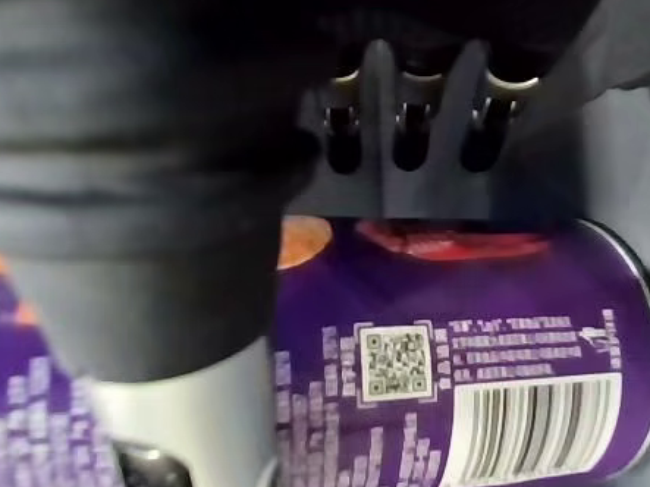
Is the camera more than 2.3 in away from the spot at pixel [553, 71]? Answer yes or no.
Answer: yes
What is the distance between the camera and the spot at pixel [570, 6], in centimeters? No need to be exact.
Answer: It's about 7 cm away.
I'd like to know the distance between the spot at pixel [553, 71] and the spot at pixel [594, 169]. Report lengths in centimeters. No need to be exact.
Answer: It comes to 3 cm.
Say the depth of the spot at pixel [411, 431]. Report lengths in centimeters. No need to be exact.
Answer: About 8 cm from the camera.
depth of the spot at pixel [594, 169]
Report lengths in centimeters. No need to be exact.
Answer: I'd say 12 cm.
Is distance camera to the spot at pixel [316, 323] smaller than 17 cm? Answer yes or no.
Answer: yes
